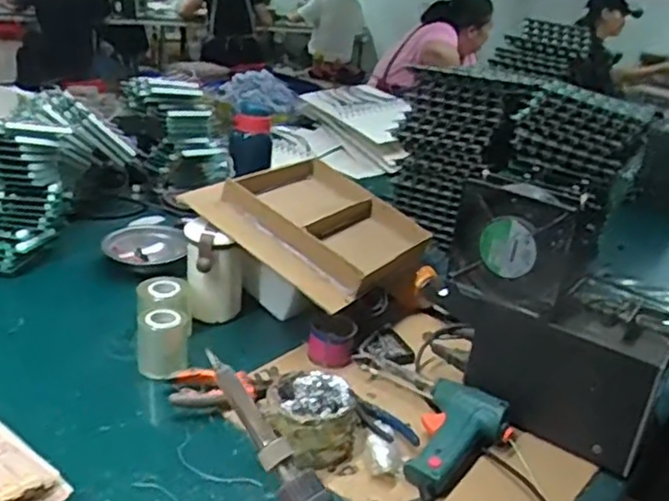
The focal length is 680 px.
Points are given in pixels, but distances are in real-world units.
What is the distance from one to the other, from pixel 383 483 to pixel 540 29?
1.024 m

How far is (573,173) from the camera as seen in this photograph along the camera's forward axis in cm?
94.6

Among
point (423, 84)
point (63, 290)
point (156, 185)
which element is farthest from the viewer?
point (156, 185)

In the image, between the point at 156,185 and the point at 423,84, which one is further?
the point at 156,185

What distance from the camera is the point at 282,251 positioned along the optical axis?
84.7 centimetres

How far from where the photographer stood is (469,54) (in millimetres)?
2700

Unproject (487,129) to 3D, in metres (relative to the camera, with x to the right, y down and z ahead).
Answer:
(0.222, -0.176, 0.988)

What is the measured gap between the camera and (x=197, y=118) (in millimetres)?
1363

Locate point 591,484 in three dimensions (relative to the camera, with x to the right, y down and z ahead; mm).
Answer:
(256, 234, 678)

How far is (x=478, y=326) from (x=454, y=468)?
163mm

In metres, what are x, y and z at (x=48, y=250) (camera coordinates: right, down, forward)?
(-0.434, -0.001, 1.031)

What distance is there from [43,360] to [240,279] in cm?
25.9

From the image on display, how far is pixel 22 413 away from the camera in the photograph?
0.678 meters

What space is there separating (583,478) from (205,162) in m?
1.010

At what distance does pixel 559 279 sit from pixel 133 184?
2.993ft

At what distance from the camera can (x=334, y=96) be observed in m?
1.981

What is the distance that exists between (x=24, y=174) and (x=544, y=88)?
73.1 centimetres

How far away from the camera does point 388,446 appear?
0.655 meters

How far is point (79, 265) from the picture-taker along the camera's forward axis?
3.172 feet

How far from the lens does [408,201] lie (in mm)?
1085

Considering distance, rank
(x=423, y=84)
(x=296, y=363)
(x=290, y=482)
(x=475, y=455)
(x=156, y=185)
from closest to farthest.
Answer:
(x=290, y=482), (x=475, y=455), (x=296, y=363), (x=423, y=84), (x=156, y=185)

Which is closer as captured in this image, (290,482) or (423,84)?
(290,482)

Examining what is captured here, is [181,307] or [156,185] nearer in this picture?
[181,307]
